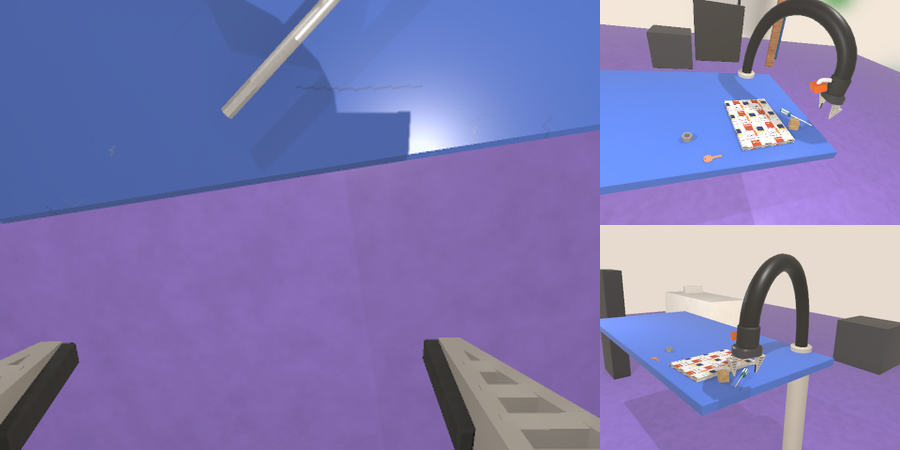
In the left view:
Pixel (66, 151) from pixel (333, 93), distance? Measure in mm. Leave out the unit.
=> 71
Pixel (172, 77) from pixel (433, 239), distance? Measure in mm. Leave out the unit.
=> 735
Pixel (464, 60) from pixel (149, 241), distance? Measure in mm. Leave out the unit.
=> 769
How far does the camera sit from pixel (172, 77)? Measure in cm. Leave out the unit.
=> 13.3
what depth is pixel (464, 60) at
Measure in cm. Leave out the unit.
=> 12.9
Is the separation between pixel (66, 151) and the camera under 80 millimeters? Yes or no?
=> No
